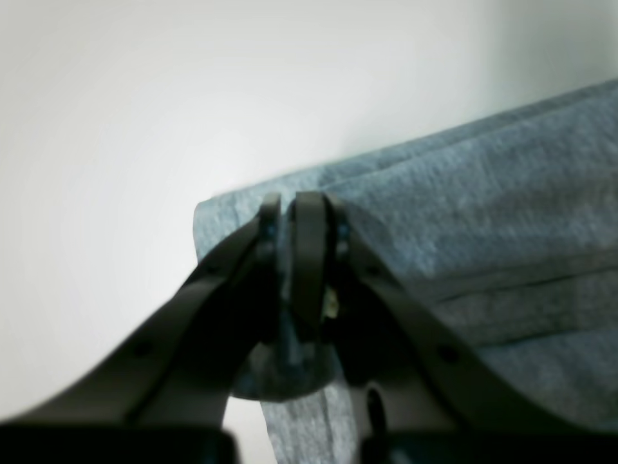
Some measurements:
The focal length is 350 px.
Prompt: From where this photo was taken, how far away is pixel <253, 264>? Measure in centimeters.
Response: The camera is 9.2 centimeters from pixel <253, 264>.

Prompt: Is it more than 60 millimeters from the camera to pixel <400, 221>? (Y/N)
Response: Y.

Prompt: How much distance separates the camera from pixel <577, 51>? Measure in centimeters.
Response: Estimated at 14.8 centimeters.

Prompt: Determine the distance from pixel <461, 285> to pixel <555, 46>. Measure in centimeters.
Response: About 10.9 centimeters, straight-line.

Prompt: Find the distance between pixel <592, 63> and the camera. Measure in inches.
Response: Approximately 5.8 inches.

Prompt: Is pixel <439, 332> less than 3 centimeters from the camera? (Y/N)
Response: N.

